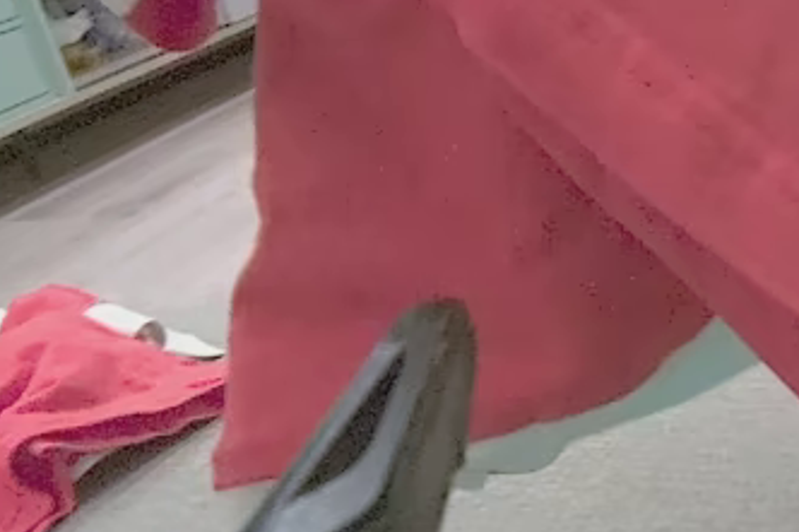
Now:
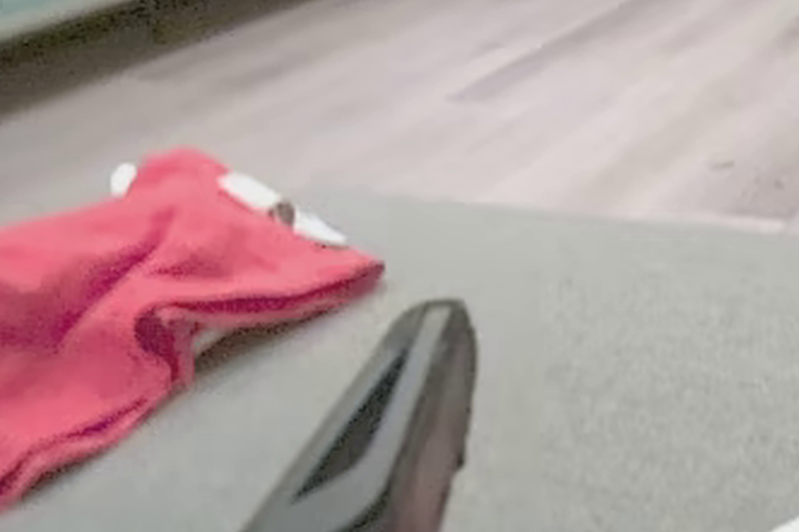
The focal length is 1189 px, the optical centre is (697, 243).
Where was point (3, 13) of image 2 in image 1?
out of view
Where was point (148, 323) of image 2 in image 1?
[23, 458]
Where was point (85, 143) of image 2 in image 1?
out of view
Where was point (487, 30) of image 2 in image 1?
hidden
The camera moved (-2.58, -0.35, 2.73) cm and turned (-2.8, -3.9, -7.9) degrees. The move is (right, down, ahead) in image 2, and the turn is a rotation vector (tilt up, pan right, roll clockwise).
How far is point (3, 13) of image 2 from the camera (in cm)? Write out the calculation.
Match in image 1: out of view, so can't triangulate
Depth by eye ~ 202.7 cm
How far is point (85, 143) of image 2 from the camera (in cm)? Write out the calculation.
Match in image 1: out of view, so can't triangulate
Depth by eye ~ 191.8 cm
